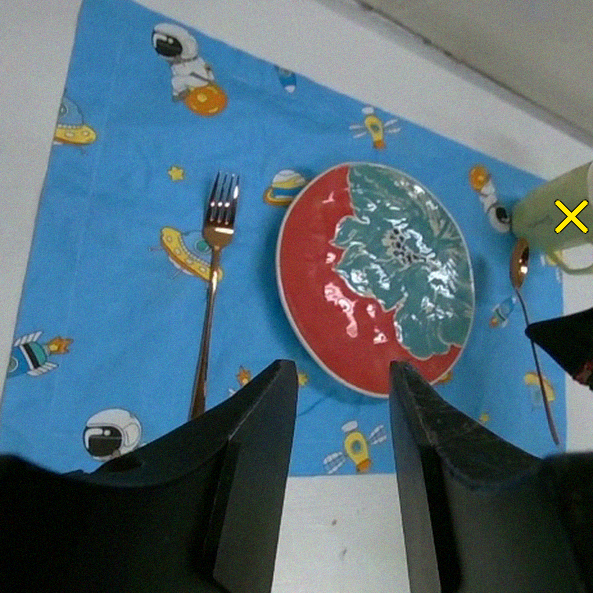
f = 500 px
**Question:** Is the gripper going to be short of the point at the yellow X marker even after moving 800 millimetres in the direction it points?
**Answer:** no

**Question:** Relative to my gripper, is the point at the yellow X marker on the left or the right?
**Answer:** right

